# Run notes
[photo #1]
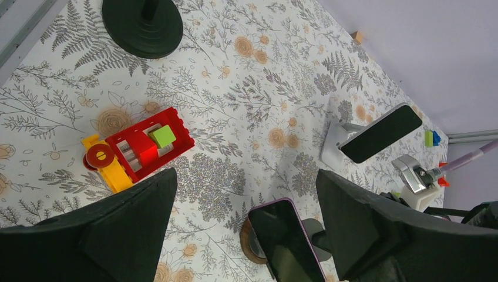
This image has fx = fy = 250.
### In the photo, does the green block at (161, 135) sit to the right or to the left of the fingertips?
left

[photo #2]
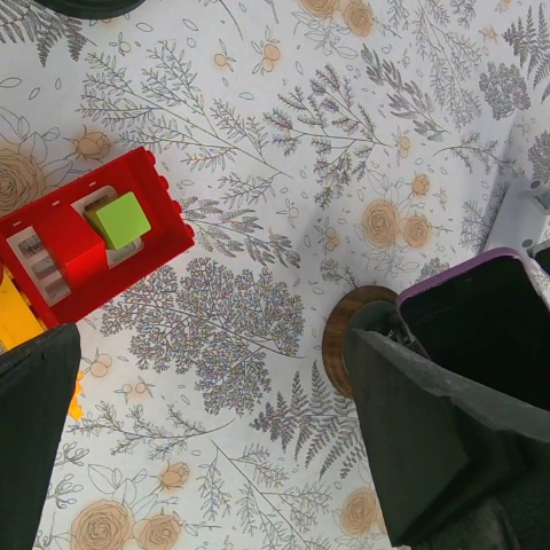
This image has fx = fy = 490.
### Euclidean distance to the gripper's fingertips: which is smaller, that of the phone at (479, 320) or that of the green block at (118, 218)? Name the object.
green block

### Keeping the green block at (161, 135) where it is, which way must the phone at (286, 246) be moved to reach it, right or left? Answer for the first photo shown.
left

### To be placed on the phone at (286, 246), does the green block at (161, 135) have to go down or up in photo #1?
down

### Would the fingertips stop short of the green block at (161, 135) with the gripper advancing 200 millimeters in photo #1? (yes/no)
No.

